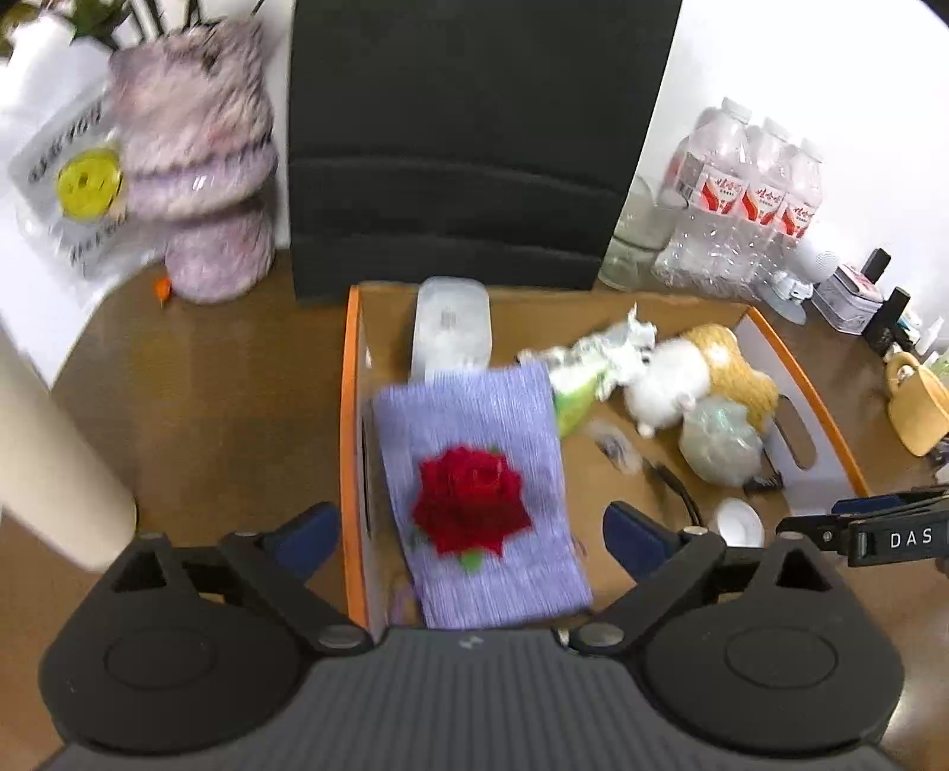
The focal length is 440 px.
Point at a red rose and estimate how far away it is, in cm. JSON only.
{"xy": [470, 507], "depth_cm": 20.1}
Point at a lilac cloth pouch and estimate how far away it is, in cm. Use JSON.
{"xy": [484, 427], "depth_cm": 23.3}
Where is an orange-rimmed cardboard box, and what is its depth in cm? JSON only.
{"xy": [350, 416], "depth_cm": 19.8}
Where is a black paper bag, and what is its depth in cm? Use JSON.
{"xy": [475, 143], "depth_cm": 26.7}
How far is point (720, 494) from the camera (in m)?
0.28
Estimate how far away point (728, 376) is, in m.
0.28
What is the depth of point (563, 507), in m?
0.23
